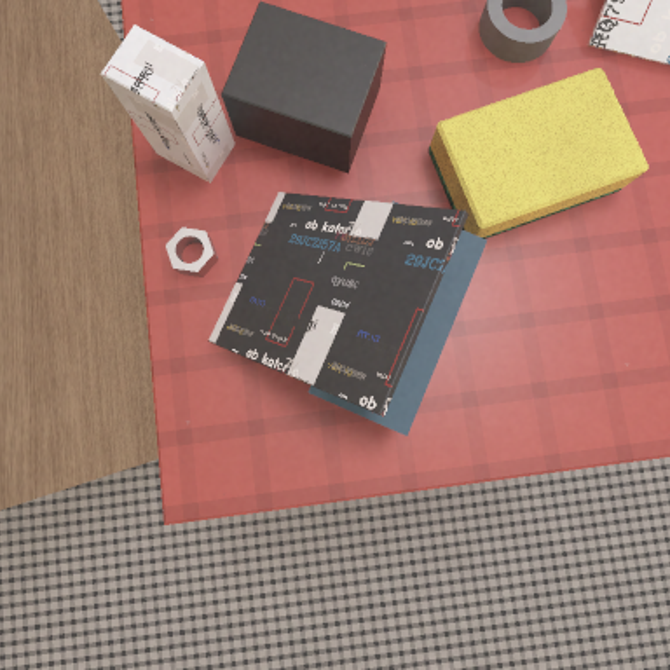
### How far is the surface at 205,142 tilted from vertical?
Around 0°.

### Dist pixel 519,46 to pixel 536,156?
Around 8.4 cm.

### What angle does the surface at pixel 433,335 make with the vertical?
Around 90°.

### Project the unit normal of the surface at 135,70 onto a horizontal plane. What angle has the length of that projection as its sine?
Around 0°.

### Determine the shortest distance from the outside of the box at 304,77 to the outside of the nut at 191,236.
Around 6.9 cm.

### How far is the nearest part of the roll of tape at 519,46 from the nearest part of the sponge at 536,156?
Around 3.4 cm.

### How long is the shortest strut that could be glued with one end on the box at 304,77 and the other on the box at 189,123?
Around 0.5 cm.

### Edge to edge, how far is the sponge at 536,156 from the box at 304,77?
Around 4.3 cm.

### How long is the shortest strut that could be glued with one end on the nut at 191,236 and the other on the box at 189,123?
Around 3.5 cm.

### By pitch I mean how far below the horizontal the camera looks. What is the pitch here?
Around 82°.

